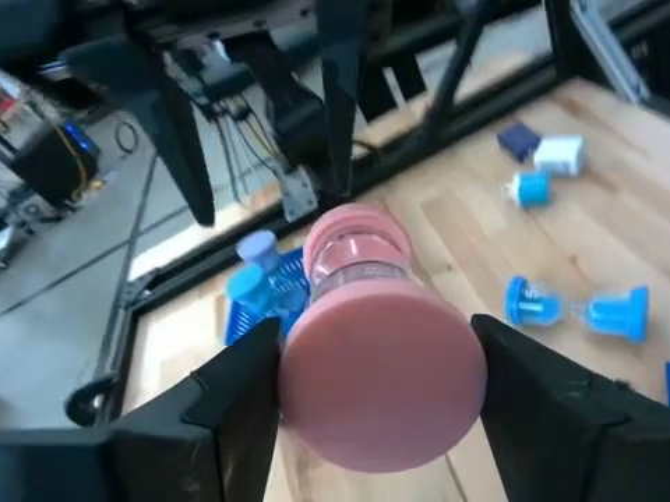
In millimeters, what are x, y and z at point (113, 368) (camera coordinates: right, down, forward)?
(-294, 157, 598)

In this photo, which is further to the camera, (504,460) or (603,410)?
(504,460)

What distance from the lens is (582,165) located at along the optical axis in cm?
49.2

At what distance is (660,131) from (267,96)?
0.44 metres

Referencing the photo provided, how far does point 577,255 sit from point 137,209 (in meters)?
3.36

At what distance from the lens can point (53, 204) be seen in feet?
12.68

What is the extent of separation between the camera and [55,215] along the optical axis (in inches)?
154.68

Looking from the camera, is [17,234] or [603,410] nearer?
[603,410]

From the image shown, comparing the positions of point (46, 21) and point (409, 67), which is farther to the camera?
point (409, 67)

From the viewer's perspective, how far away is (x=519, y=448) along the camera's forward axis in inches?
3.19

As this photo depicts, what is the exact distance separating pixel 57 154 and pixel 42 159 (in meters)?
0.14

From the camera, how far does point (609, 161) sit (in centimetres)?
48.2

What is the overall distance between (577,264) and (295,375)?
39.9cm

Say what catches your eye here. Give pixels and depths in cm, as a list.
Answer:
- pink sand timer (367, 328): 8.9 cm

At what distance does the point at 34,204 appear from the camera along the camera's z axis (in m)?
4.11

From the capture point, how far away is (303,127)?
561 millimetres

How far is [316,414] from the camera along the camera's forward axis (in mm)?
92

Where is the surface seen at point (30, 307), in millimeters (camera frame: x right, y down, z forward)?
(-2042, 378, 3005)
